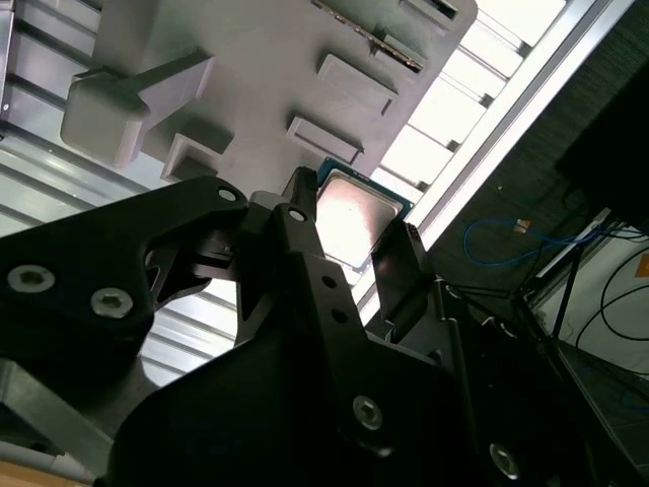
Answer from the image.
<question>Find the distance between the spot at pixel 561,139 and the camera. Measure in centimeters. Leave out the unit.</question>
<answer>116.7</answer>
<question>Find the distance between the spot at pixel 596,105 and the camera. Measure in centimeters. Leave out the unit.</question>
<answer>111.3</answer>
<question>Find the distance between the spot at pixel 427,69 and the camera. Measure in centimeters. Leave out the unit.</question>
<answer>27.9</answer>
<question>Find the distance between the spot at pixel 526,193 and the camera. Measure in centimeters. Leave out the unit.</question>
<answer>126.2</answer>
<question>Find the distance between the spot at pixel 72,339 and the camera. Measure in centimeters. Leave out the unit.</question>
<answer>6.0</answer>
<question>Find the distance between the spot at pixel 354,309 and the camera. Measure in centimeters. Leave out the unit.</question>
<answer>8.4</answer>
